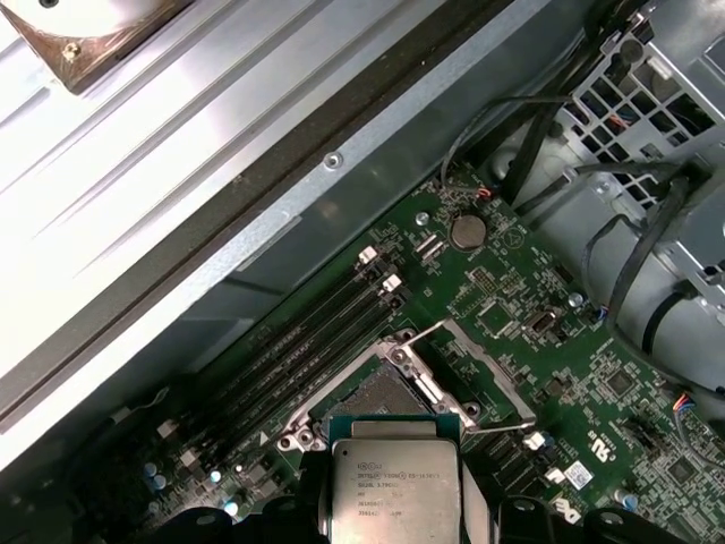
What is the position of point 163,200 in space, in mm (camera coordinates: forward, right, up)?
(295, -132, 52)

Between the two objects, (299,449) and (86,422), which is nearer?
(86,422)

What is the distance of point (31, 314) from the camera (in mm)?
292

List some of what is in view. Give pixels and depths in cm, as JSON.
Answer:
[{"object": "chip", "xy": [393, 487], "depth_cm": 14.2}]

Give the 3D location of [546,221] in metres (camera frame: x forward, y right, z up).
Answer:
(0.280, 0.115, 0.036)

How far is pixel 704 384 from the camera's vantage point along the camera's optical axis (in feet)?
0.875

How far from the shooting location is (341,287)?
0.862ft

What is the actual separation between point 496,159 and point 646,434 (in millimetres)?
184

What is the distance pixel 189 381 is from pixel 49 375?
0.503ft

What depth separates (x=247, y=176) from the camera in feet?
0.389

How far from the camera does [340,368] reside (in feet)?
0.855

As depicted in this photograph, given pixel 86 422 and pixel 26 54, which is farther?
pixel 26 54

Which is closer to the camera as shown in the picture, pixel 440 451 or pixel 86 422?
pixel 440 451

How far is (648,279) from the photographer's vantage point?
27.0 cm

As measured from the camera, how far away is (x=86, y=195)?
0.296m

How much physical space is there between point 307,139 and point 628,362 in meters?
0.234

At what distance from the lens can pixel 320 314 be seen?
26.3 cm

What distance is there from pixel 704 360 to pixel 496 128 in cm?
19.0
